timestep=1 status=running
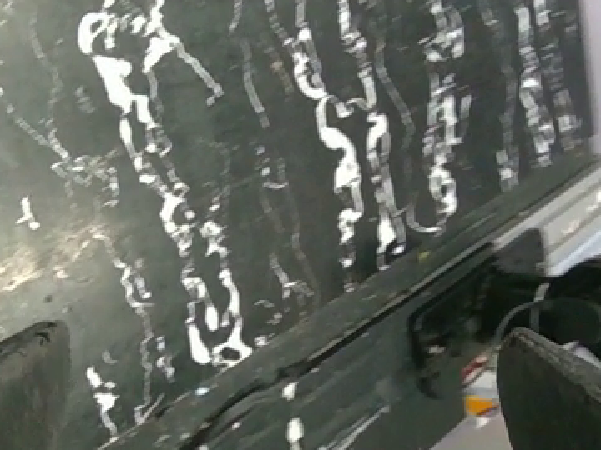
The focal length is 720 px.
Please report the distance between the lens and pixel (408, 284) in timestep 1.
Roughly 55.7 centimetres.
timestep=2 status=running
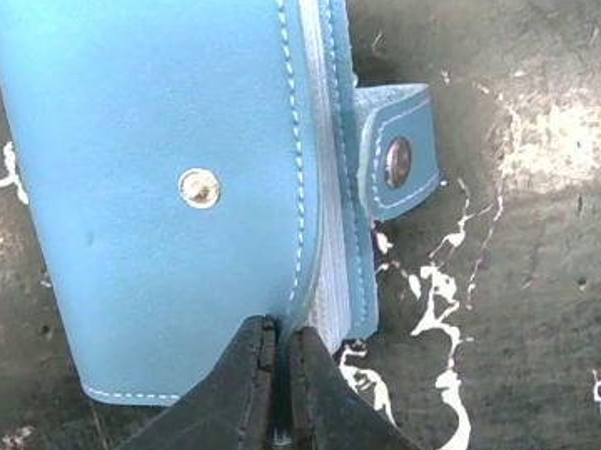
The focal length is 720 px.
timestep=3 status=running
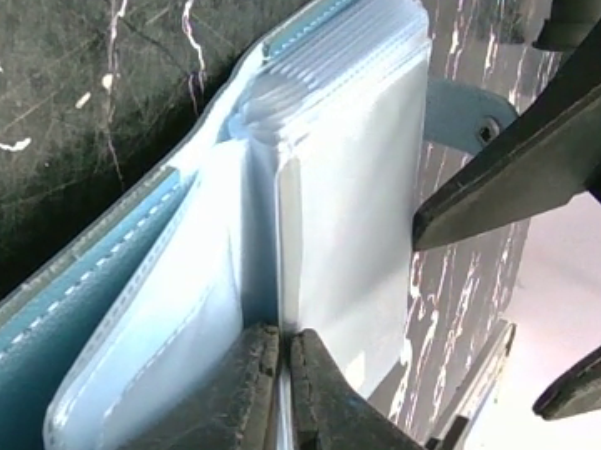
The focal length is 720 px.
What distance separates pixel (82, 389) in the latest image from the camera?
Roughly 8.6 centimetres.
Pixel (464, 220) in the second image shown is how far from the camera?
Roughly 18.0 centimetres.
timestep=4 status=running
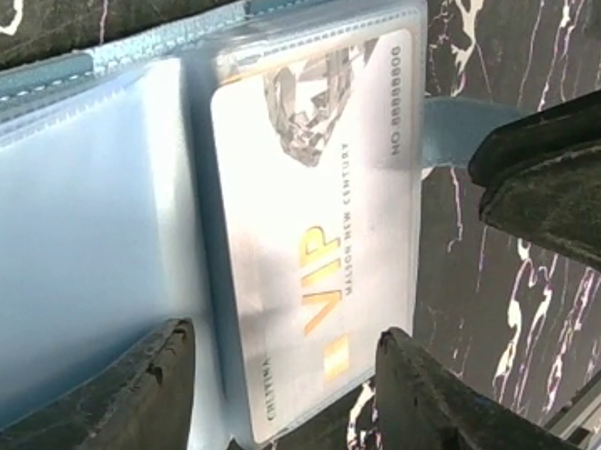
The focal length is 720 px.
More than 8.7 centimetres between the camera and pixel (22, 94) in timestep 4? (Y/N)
Y.
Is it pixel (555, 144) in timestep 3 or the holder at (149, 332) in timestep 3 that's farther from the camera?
Pixel (555, 144) in timestep 3.
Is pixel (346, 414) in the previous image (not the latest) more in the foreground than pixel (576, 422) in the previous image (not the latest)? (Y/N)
Y.
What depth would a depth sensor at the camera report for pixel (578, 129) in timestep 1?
Roughly 73.5 centimetres.
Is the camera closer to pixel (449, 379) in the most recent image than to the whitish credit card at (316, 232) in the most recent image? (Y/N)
Y.
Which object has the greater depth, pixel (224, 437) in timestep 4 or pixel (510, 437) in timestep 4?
Pixel (224, 437) in timestep 4.
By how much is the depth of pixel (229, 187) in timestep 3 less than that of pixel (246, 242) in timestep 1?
32.6 centimetres.
